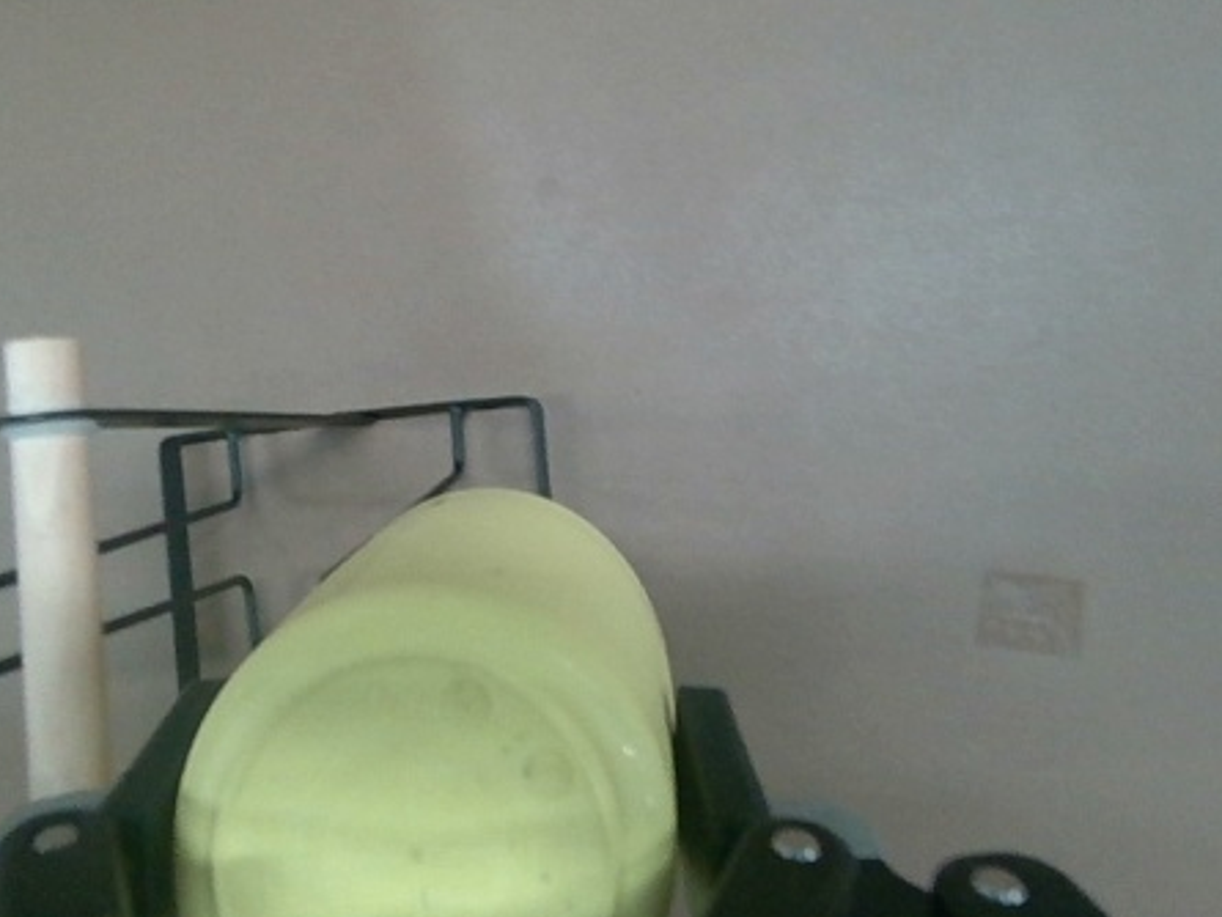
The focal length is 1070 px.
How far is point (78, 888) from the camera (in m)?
0.10
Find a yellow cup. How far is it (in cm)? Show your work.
Position in the image: (427, 789)
Endpoints: (193, 745), (668, 745)
Apparent size = 668 - 193 = 475 px
Actual size ≈ 5.5 cm
Distance = focal length · actual size / apparent size = 1070 · 5.5 / 475 = 12.4 cm
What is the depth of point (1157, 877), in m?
0.31
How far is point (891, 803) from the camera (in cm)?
32.4
